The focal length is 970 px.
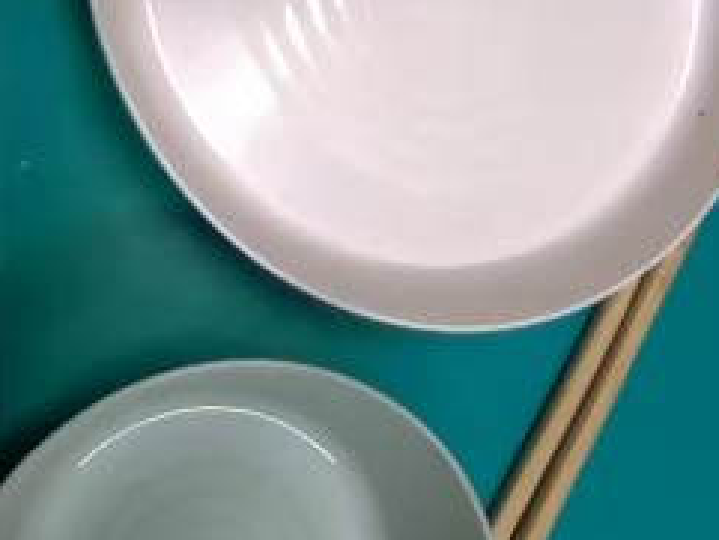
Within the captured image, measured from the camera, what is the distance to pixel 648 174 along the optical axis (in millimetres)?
272

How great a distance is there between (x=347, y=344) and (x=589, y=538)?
0.309 ft

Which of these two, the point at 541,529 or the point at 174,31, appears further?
the point at 541,529

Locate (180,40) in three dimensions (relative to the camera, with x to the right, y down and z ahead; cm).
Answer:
(-4.2, -5.4, 22.9)

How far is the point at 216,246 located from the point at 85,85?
0.160ft

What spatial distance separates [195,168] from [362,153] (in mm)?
44

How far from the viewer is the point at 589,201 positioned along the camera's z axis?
0.882ft

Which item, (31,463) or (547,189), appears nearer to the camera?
(31,463)

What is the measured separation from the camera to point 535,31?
10.37 inches

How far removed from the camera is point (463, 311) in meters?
0.245

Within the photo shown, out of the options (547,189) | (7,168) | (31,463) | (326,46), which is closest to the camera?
(31,463)

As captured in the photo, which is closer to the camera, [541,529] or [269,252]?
[269,252]

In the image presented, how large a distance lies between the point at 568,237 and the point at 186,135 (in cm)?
10.6

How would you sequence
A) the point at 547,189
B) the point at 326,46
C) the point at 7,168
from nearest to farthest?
the point at 7,168 → the point at 326,46 → the point at 547,189

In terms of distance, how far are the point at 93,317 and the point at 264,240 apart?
0.045 metres

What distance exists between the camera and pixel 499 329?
0.795ft

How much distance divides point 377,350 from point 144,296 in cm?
6.2

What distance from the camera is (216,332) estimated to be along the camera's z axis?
0.240m

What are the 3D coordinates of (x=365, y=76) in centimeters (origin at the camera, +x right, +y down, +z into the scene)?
(0.1, -4.9, 24.8)

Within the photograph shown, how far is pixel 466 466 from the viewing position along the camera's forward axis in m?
0.263

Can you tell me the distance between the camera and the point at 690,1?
0.913 feet

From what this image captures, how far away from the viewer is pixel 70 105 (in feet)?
0.747

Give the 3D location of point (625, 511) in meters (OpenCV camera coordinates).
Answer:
(0.077, 0.071, 0.282)
